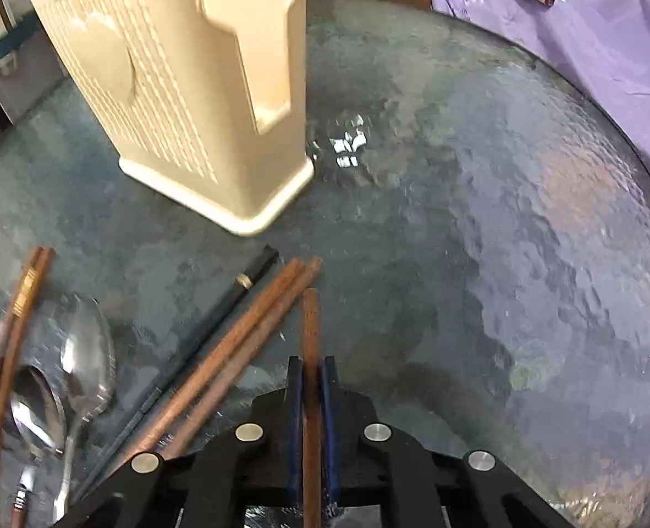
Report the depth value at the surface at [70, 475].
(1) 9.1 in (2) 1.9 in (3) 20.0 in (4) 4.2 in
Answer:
4
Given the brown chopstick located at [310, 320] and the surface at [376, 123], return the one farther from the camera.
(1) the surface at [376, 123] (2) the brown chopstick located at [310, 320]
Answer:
1
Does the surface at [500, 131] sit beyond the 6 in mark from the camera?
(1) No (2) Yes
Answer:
2
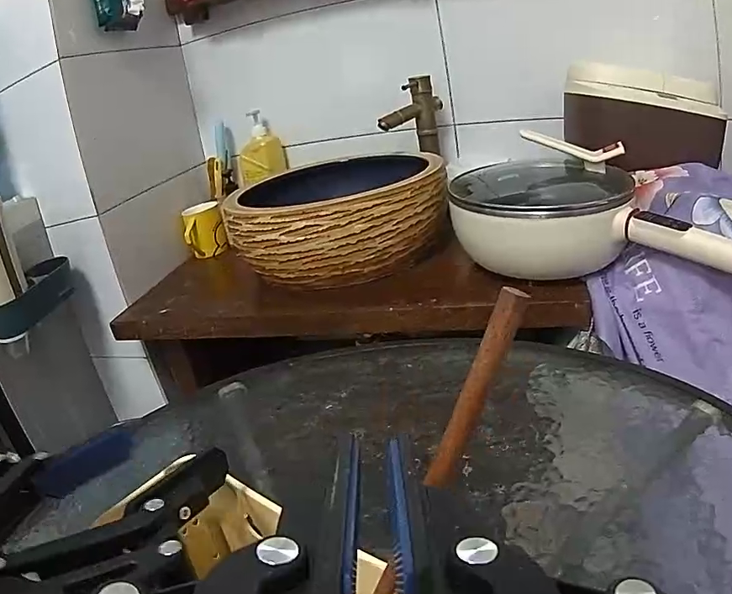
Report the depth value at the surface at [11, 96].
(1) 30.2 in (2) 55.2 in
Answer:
1
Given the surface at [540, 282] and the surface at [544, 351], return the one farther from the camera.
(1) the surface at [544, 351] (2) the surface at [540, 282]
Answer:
2
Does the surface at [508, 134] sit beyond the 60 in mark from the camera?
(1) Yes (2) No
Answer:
2
